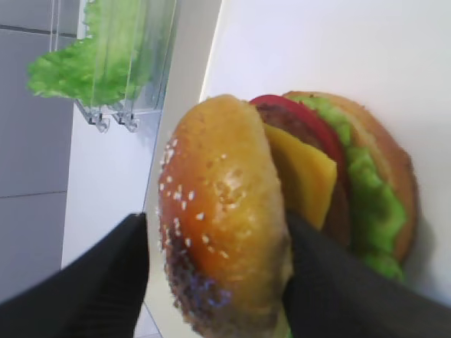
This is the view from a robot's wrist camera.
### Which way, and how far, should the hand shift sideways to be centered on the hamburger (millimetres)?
Right by 33 mm.

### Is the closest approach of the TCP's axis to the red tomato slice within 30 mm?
No.

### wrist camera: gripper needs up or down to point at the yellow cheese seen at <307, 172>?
Up.

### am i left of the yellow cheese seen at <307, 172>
Yes.

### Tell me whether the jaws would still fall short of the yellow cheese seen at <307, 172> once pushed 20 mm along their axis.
No.

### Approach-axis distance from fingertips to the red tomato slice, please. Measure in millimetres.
36 mm.

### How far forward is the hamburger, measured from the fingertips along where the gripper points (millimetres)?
15 mm.

